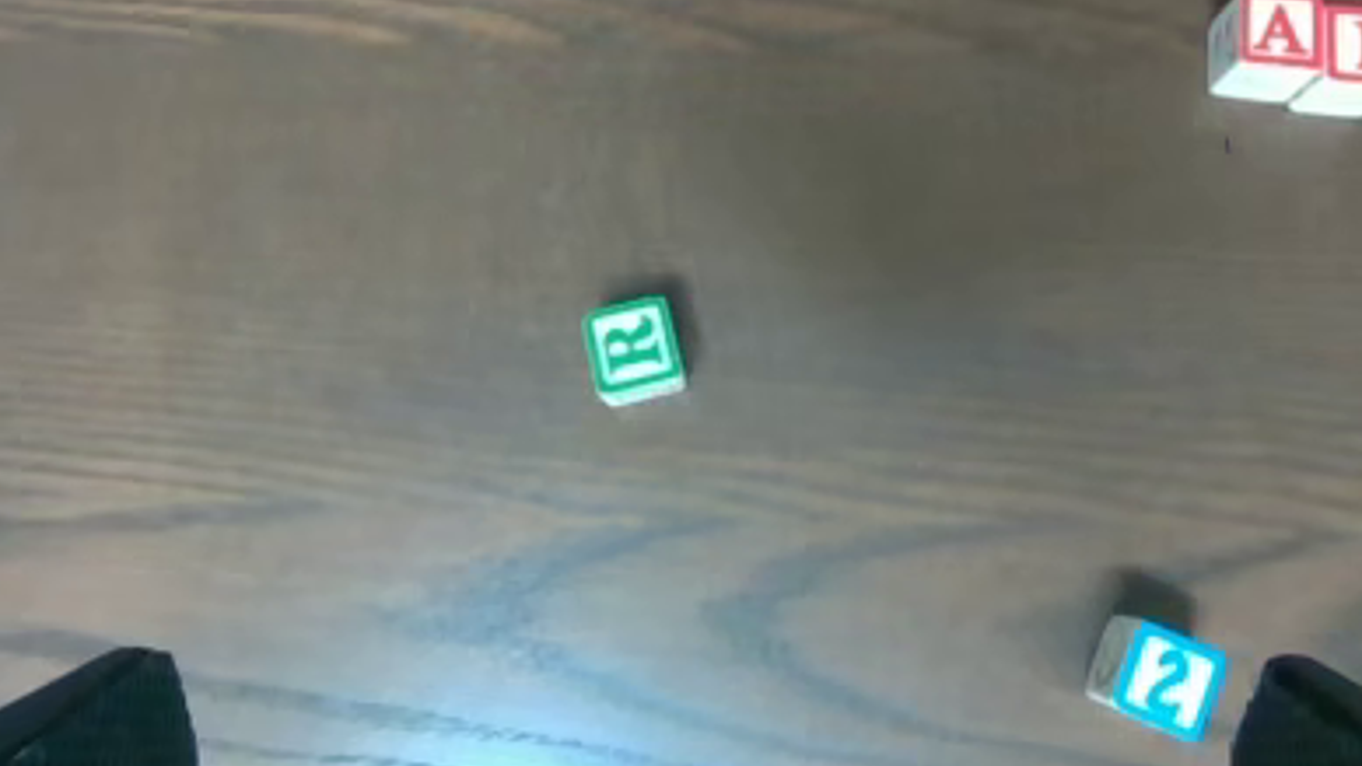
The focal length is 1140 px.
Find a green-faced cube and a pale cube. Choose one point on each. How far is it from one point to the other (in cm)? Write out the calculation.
Green-faced cube: at (635, 355), depth ≈ 38.9 cm
Pale cube: at (1265, 33), depth ≈ 40.5 cm
Gap in the image plane ≈ 25.2 cm
Depth gap = 40.5 - 38.9 = 1.6 cm
Distance = √(gap in the image plane² + depth gap²) = √(25.2² + 1.6²) = 25.3 cm
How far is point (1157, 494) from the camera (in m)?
0.404
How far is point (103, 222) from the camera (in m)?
0.437
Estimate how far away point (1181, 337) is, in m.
0.415
